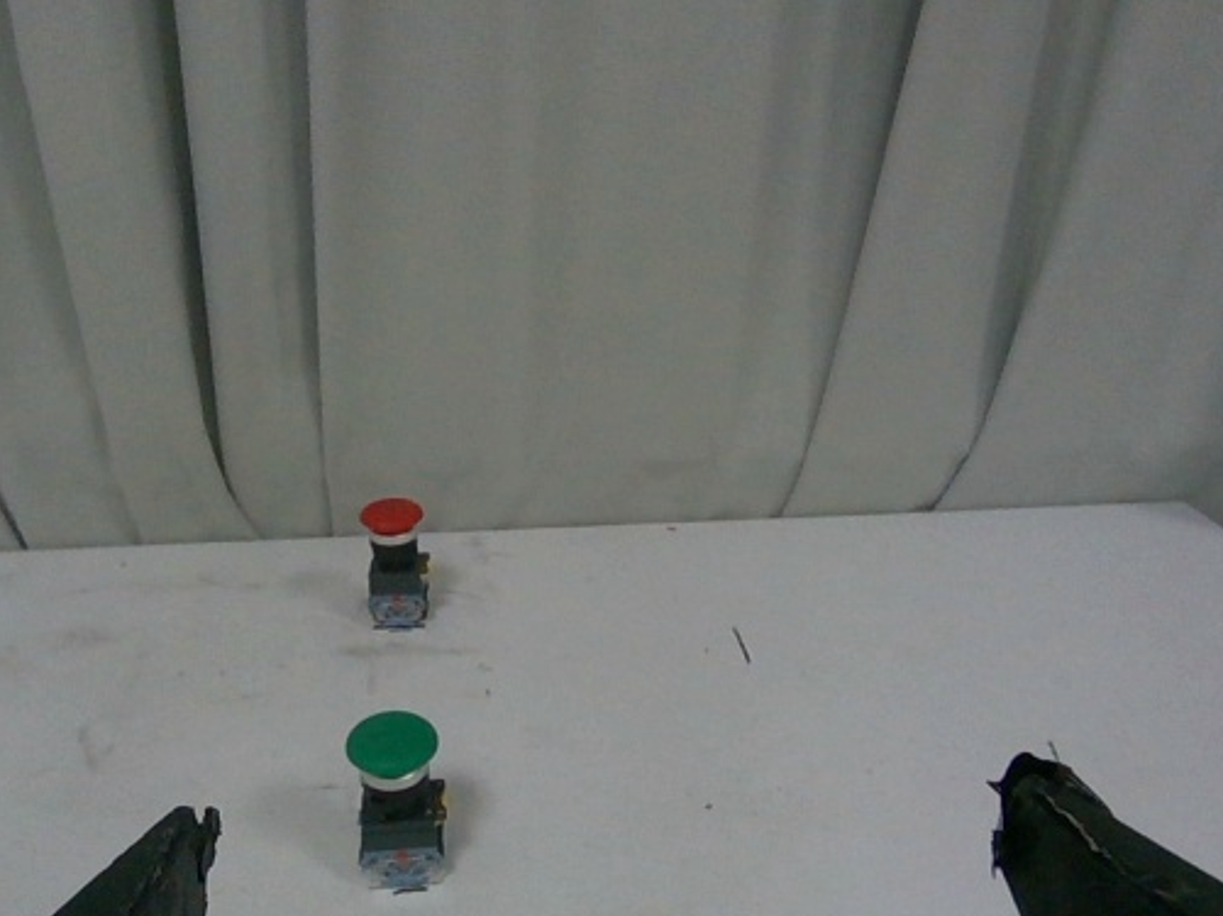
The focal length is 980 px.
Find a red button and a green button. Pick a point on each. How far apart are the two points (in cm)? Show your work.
Red button: at (391, 519), depth: about 61.3 cm
Green button: at (391, 746), depth: about 41.9 cm
Gap across the image: about 11.4 cm
Depth gap = 61.3 - 41.9 = 19.4 cm
Total distance = sqrt(gap across the image^2 + depth gap^2) = sqrt(11.4^2 + 19.4^2) = 22.5 cm
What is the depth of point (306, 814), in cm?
49.8
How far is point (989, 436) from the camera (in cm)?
71.2
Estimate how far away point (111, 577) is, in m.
0.706
